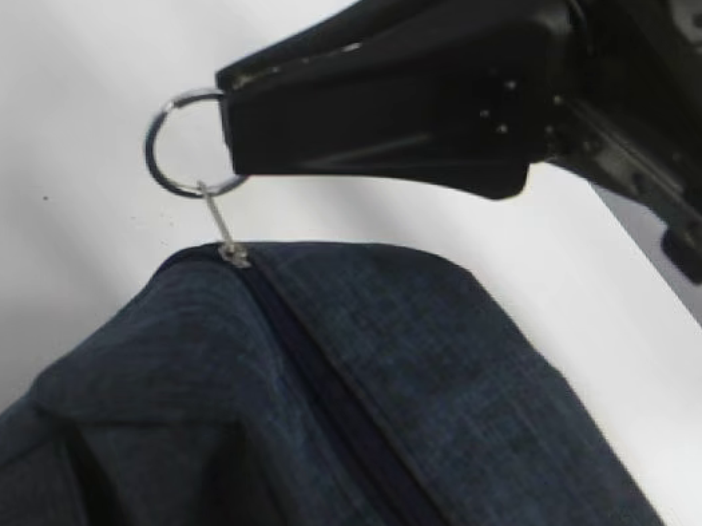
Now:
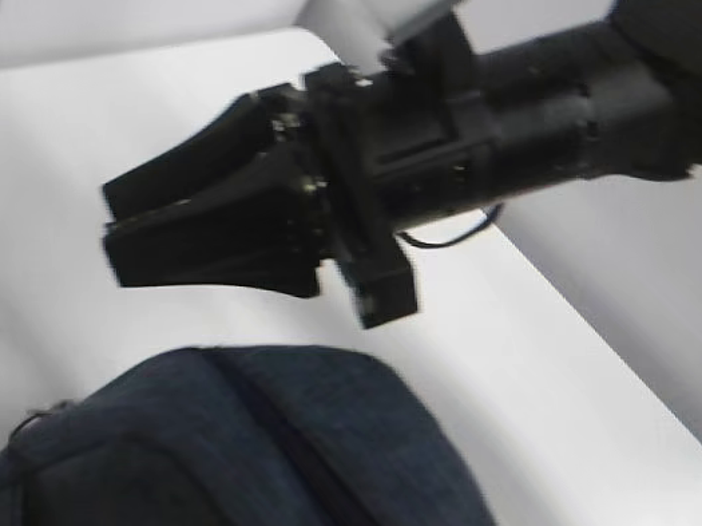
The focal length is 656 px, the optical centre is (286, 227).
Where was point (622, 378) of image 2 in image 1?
[684, 330]
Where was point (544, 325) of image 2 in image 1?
[611, 269]
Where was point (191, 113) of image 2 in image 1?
[259, 3]
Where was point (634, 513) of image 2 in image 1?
[687, 468]
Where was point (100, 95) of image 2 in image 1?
out of view
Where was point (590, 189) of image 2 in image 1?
hidden
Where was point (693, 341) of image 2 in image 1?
out of view
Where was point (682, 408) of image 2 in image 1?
out of view
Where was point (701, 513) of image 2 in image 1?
out of view
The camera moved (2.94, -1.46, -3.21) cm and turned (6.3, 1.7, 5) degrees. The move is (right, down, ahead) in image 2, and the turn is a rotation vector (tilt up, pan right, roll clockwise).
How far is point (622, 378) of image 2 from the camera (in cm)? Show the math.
Same point in image 1: (684, 330)
Lens distortion: small
Corrected for the turn = (684, 330) rotated by (-6.3, -1.7, -5) degrees = (676, 368)
Parallax in x = 676 - 622 = 54 px
Pixels from centre = 676 - 286 = 390 px
Depth = (focal length * move right - pixels from centre * move ahead) / parallax = (656 * 2.94 - 390 * (-3.21)) / 54 = (1928.64 - (-1251.9)) / 54 = 3180.54 / 54 = 58.9 cm
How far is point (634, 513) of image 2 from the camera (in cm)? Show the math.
Same point in image 1: (687, 468)
Lens distortion: small
Corrected for the turn = (687, 468) rotated by (-6.3, -1.7, -5) degrees = (701, 511)
Parallax in x = 701 - 634 = 67 px
Pixels from centre = 701 - 286 = 415 px
Depth = (focal length * move right - pixels from centre * move ahead) / parallax = (656 * 2.94 - 415 * (-3.21)) / 67 = (1928.64 - (-1332.15)) / 67 = 3260.79 / 67 = 48.7 cm
